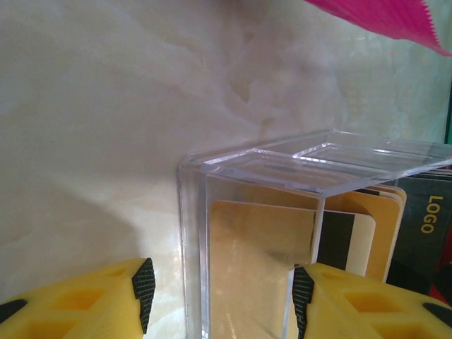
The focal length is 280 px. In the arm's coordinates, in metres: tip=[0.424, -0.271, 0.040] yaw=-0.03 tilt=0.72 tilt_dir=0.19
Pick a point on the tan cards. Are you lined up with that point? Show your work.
Tan cards: at (258, 241)
Going straight down, the gripper lands at: (186, 245)
Error right in the picture ≈ 0.013 m
Error up in the picture ≈ 0.009 m
Picture right, in the arm's axes = (cos(yaw), sin(yaw)) = (cos(-0.03), sin(-0.03)) = (1.000, -0.030)
Picture up, in the arm's axes = (-sin(yaw), cos(yaw)) = (0.030, 1.000)
Move = error right × picture right + error up × picture up = 0.013 × (1.000, -0.030) + 0.009 × (0.030, 1.000) = (0.013, 0.009) m
Goal = tip + move = (0.424, -0.271) + (0.013, 0.009) = (0.437, -0.262) m
Length of the move = √(0.013² + 0.009²) = 0.016 m
Lined up (within 0.02 m)? 0.016 < 0.02, so yes
